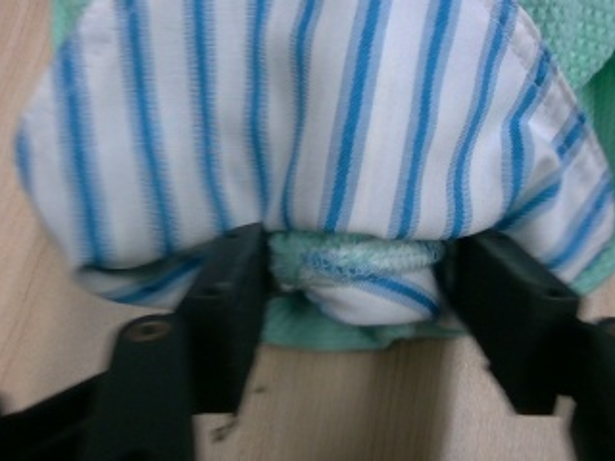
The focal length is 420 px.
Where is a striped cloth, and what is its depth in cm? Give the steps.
Position in the image: (371, 120)
Opposite edges: (18, 162), (604, 162)
Size in pixels = 604 − 18 = 586 px
True size ≈ 11.8 cm
Depth = focal length × true size ÷ size in pixels = 420 × 11.8 ÷ 586 = 8.5 cm
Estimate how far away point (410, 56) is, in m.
0.077
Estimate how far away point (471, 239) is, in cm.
8.3
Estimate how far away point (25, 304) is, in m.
0.111
